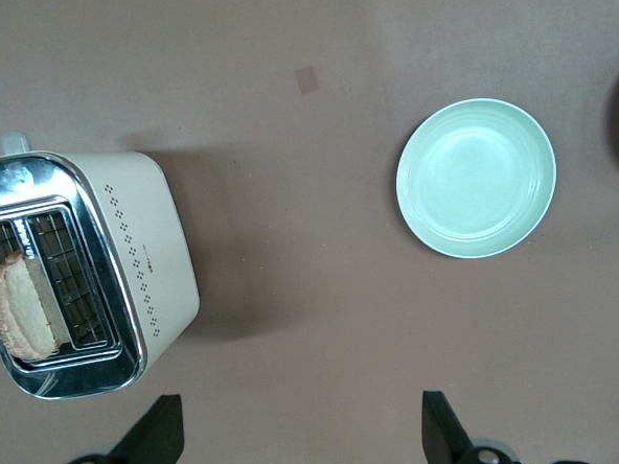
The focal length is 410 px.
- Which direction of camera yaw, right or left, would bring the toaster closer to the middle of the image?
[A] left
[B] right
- A
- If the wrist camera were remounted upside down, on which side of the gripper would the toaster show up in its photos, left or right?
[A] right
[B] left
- A
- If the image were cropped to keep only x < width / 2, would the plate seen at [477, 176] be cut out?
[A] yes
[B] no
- A
